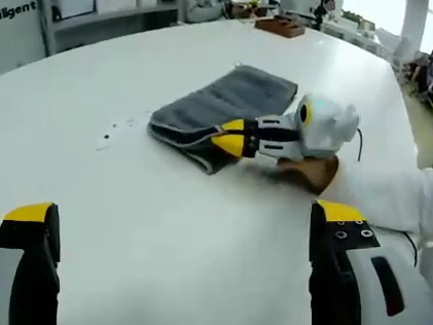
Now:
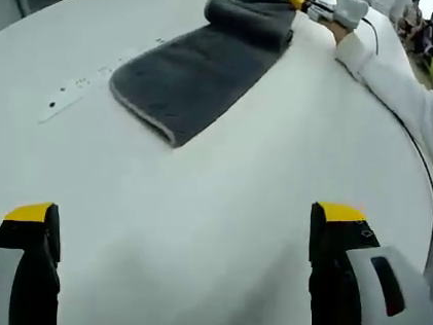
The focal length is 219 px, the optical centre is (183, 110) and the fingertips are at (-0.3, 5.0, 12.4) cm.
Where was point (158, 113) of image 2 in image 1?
[197, 149]
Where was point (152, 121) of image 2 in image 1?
[193, 155]
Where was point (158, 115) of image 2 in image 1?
[197, 151]
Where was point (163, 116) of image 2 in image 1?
[200, 152]
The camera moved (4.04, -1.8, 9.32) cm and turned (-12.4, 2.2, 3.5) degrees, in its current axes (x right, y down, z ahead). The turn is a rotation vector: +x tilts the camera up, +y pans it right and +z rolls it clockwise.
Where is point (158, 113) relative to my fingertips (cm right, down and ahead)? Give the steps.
Same point in image 1: (197, 149)
Lens distortion: small
With the camera's turn undone = (197, 149) rotated by (12.4, -2.2, -3.5) degrees = (189, 101)
Disparity in x = 189 − 158 = 31 px
Pixels from centre = 189 − 183 = 6 px
Depth = (focal length × move right − pixels from centre × move ahead) / disparity = (219 × 4.04 − 6 × 9.32) / 31 = (884.76 − 55.92) / 31 = 828.84 / 31 = 26.7 cm
Right of the camera = (x − centre x) × depth / focal length = (158 − 183) × 26.7 / 219 = -3.0 cm
Down from the camera = (y − centre y) × depth / focal length = (113 − 110) × 26.7 / 219 = 0.4 cm
Offset = (right, down, depth) − fingertips = (-3.0, 0.4, 26.7) − (-0.3, 5.0, 12.4) = (-2.7, -4.6, 14.3) cm
Between the fingers? no
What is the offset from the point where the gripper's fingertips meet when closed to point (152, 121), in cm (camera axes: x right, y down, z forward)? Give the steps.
Same point in image 1: (193, 155)
Lens distortion: small
With the camera's turn undone = (193, 155) rotated by (12.4, -2.2, -3.5) degrees = (186, 107)
Disparity in x = 186 − 152 = 34 px
Pixels from centre = 186 − 183 = 3 px
Depth = (focal length × move right − pixels from centre × move ahead) / disparity = (219 × 4.04 − 3 × 9.32) / 34 = (884.76 − 27.96) / 34 = 856.8 / 34 = 25.2 cm
Right of the camera = (x − centre x) × depth / focal length = (152 − 183) × 25.2 / 219 = -3.6 cm
Down from the camera = (y − centre y) × depth / focal length = (121 − 110) × 25.2 / 219 = 1.3 cm
Offset = (right, down, depth) − fingertips = (-3.6, 1.3, 25.2) − (-0.3, 5.0, 12.4) = (-3.3, -3.7, 12.8) cm
Between the fingers? no
